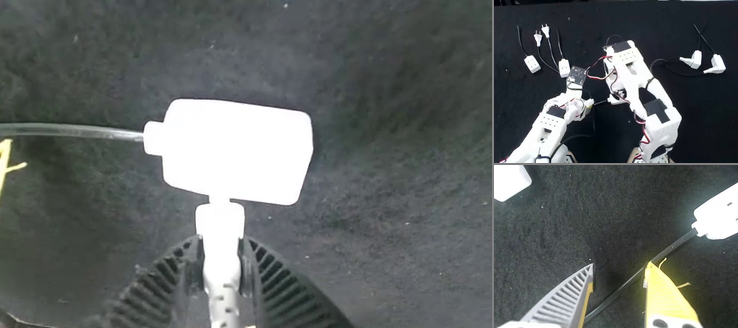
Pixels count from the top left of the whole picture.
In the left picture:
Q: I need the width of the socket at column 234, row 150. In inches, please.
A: 1.3 in
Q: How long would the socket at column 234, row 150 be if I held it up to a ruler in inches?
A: 2.3 in
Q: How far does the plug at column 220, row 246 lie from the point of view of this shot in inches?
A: 5.0 in
